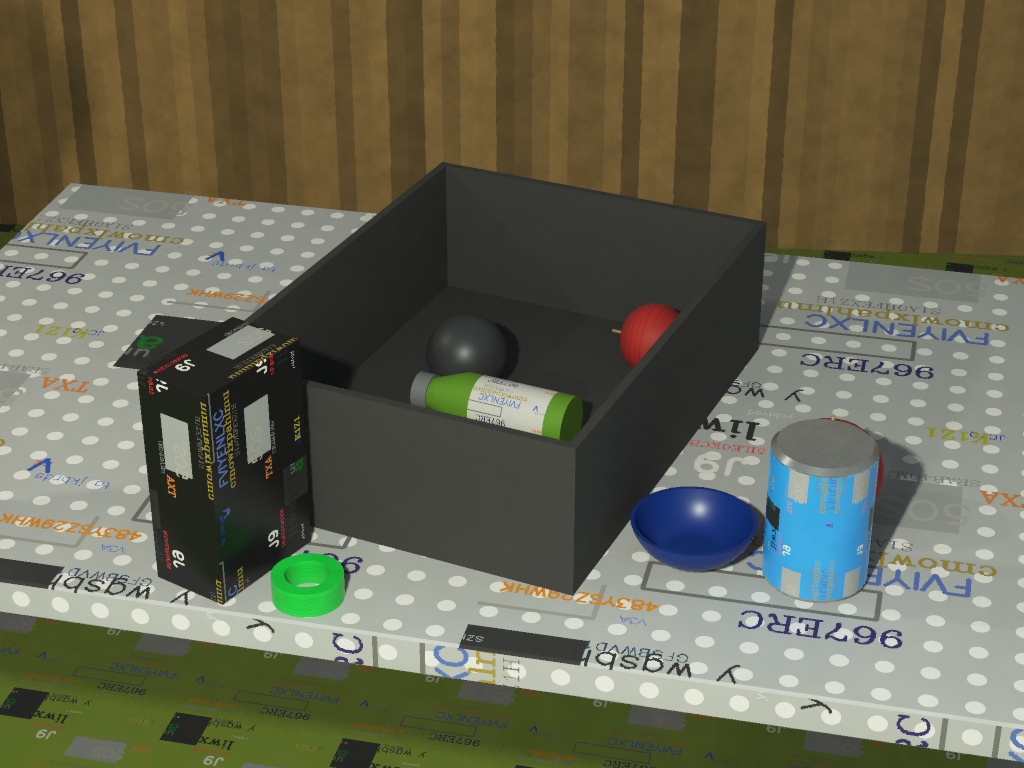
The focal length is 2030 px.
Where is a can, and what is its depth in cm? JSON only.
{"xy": [819, 510], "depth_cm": 137.5}
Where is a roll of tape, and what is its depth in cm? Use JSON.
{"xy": [307, 596], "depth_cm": 139.3}
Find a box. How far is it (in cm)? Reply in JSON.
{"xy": [226, 457], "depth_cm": 137.0}
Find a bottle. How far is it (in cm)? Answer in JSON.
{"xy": [500, 403], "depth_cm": 157.8}
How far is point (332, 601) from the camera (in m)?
1.405
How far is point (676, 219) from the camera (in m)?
1.709
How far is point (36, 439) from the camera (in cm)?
161.0
